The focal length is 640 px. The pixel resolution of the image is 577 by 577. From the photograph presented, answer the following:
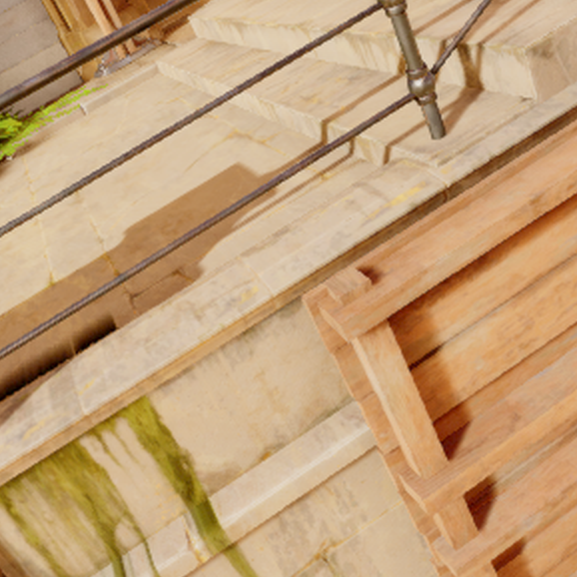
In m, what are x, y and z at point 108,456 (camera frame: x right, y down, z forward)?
(-0.64, 0.57, 2.29)

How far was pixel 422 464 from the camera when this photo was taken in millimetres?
2590

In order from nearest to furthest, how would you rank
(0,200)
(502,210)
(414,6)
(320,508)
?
(502,210) → (320,508) → (414,6) → (0,200)

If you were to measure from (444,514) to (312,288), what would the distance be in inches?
41.1

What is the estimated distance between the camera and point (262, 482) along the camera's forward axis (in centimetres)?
254

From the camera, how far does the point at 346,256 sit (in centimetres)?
235

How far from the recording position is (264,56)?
14.5 ft

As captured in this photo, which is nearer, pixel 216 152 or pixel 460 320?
pixel 460 320

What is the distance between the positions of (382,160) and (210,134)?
156 centimetres

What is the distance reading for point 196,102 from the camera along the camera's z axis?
15.3 feet

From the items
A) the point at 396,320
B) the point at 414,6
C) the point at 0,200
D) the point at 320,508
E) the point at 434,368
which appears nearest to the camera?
the point at 396,320

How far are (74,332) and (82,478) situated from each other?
2.21 feet

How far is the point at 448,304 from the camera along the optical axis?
2.47 m

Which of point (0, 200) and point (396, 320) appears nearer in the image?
point (396, 320)

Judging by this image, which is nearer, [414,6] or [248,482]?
[248,482]

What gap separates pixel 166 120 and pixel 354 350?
9.56 feet

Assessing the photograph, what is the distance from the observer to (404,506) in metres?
3.05

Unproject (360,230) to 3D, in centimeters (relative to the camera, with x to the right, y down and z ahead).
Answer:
(24, -22, 234)

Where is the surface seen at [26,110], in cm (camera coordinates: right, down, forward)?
(-298, -201, 671)

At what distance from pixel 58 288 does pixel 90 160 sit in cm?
178

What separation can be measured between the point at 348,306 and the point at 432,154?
29.3 inches

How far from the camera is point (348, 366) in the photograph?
2.38 m

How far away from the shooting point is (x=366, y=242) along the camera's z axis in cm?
236
